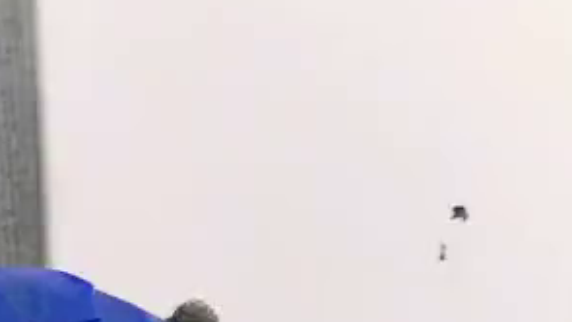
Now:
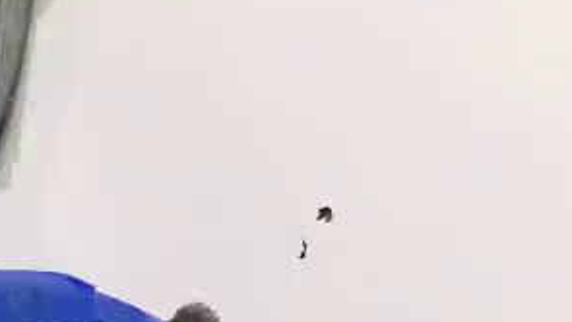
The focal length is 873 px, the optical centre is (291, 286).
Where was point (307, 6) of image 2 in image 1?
out of view
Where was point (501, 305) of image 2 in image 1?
out of view
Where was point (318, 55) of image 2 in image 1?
[423, 46]
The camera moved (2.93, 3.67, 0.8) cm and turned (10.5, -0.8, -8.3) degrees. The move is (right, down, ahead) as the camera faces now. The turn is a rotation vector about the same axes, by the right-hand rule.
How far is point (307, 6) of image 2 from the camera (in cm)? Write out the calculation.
Match in image 1: out of view, so can't triangulate
Estimated depth ≈ 19.0 cm
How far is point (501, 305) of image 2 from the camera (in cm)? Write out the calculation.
Match in image 1: out of view, so can't triangulate
Estimated depth ≈ 13.9 cm
